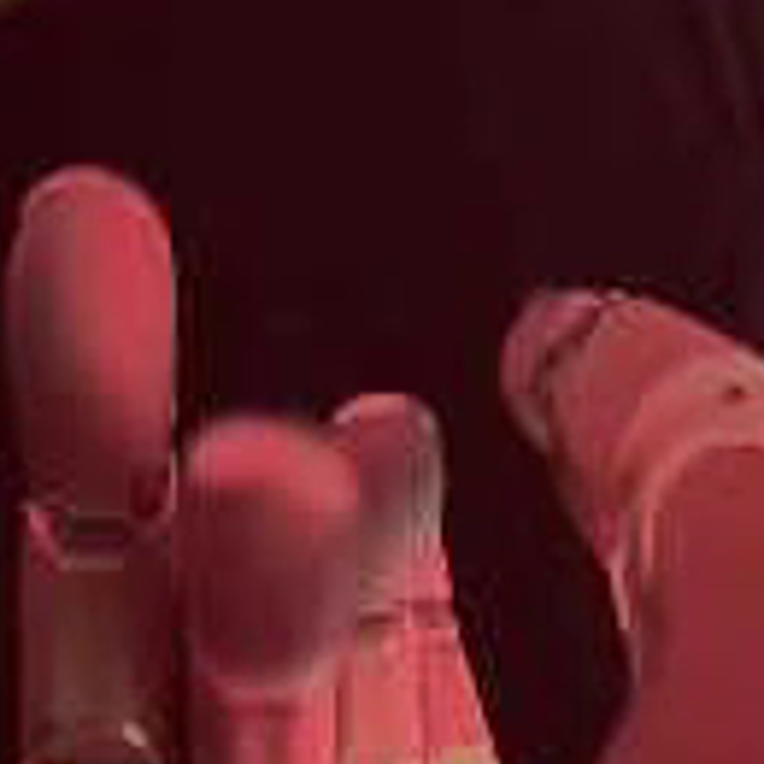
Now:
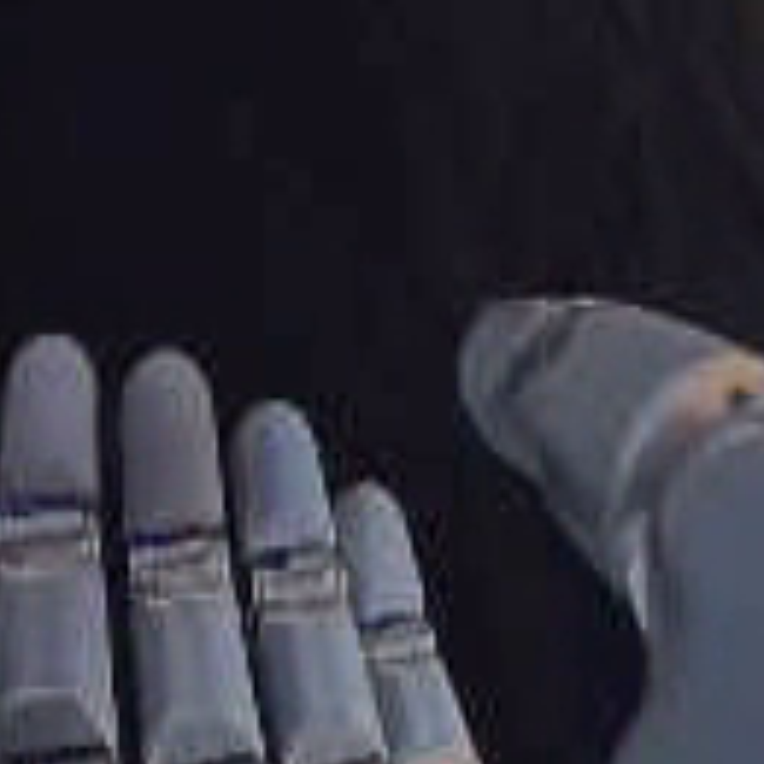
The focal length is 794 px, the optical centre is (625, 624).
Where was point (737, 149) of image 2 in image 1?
out of view
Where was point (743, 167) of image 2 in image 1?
out of view
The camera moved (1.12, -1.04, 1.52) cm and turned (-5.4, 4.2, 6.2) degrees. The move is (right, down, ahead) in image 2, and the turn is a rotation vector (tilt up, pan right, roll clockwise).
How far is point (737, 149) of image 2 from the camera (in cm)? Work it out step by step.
Match in image 1: out of view, so can't triangulate
Depth by eye ~ 87.7 cm
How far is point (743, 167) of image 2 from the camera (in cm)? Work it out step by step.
Match in image 1: out of view, so can't triangulate
Depth by eye ~ 88.7 cm
